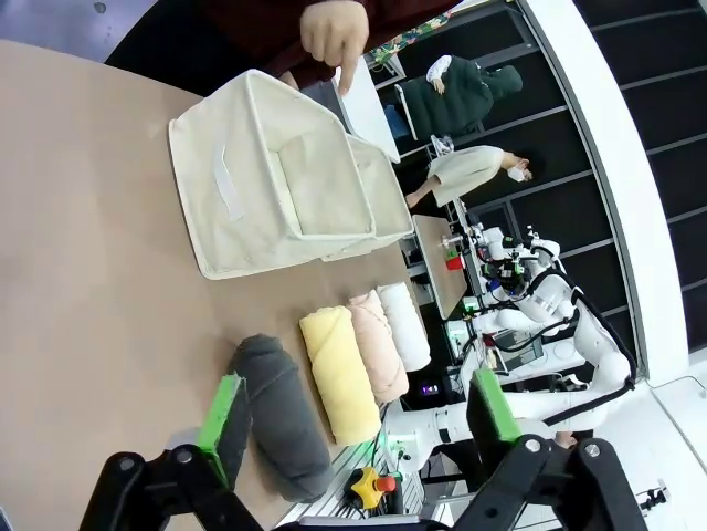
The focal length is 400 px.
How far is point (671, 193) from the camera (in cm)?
338.0
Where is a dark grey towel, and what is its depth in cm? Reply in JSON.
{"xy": [288, 437], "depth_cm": 41.9}
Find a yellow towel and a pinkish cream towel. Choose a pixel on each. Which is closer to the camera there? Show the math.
Yellow towel: pixel (327, 329), depth ≈ 58.9 cm
Pinkish cream towel: pixel (387, 375), depth ≈ 73.5 cm
Depths: 58.9 < 73.5
Answer: yellow towel
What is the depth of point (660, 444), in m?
2.451
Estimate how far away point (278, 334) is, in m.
0.557
